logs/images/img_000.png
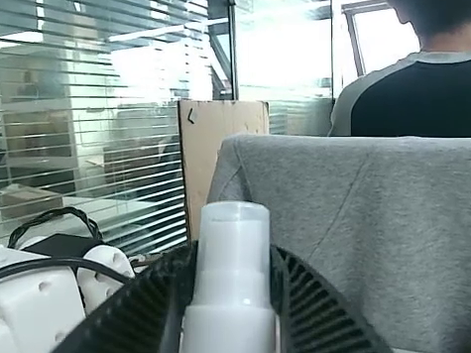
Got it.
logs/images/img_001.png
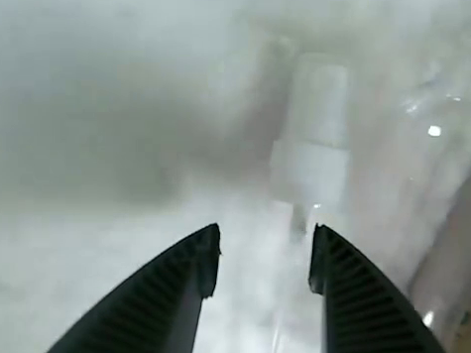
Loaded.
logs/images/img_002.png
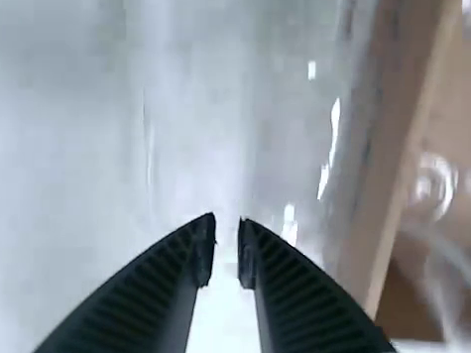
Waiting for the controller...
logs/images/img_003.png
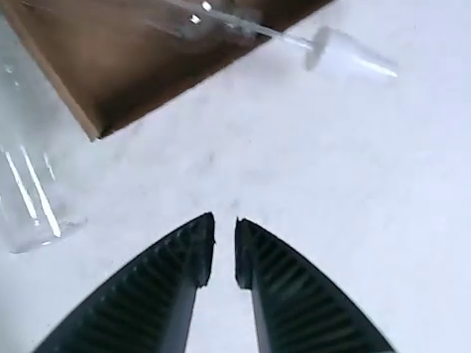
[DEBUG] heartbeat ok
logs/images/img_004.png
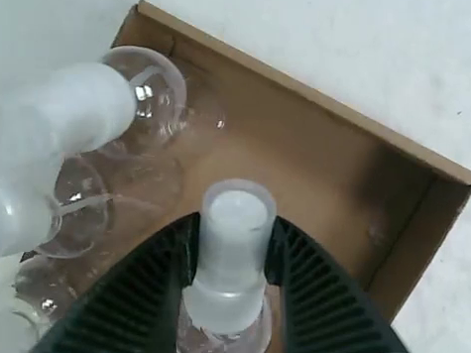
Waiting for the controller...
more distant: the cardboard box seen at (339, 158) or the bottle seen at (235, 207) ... the cardboard box
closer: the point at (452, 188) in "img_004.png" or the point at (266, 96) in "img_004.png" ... the point at (452, 188) in "img_004.png"
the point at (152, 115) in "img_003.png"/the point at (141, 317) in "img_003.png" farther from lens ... the point at (152, 115) in "img_003.png"
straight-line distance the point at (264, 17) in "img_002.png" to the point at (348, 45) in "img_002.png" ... 3.4 cm
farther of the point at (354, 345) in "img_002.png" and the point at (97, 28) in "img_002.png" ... the point at (97, 28) in "img_002.png"
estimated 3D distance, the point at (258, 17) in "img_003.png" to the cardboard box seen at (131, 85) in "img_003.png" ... 8.5 cm
